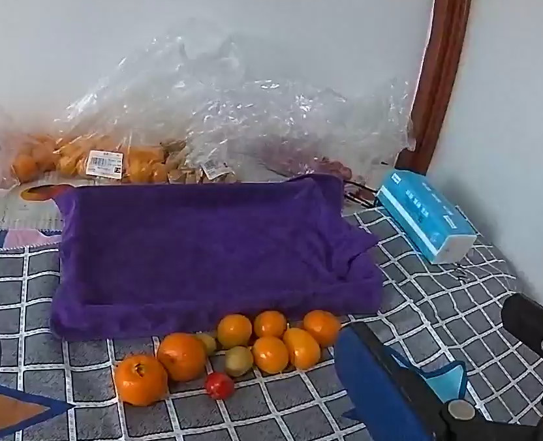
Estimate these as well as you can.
**How much further from the lens than pixel (334, 104) is pixel (506, 231)? Answer in a sentence.**
The distance from the camera to pixel (506, 231) exceeds that to pixel (334, 104) by 0.141 meters.

**How much further from the lens than pixel (94, 316) is pixel (415, 283)? Answer in a sentence.**
The distance from the camera to pixel (415, 283) exceeds that to pixel (94, 316) by 0.184 meters.

**Could you estimate how far pixel (238, 224) is from the camera? Answer in a sentence.**
Pixel (238, 224) has a depth from the camera of 0.527 meters.

